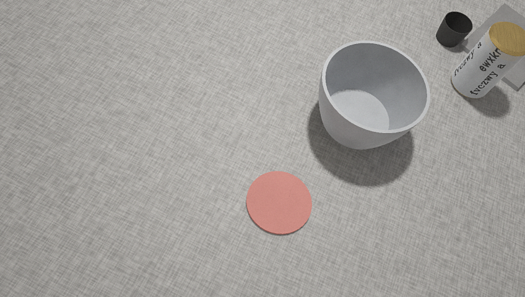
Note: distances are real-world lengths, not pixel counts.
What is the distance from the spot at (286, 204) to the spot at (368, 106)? 0.220 m
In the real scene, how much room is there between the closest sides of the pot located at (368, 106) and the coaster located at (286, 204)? 0.085 m
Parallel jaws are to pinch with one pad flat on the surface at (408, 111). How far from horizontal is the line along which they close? 14 deg
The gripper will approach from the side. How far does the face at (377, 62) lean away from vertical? 11 deg
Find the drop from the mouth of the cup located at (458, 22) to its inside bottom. 0.037 m
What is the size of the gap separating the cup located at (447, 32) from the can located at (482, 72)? 0.042 m
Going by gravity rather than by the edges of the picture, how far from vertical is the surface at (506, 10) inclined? 90 deg
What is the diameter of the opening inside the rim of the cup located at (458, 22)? 0.049 m
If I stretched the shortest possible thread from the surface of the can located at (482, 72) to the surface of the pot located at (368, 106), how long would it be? 0.116 m
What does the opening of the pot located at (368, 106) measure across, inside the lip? 0.147 m
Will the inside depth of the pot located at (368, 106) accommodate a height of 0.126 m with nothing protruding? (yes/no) No
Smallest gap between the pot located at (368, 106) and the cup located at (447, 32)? 0.166 m
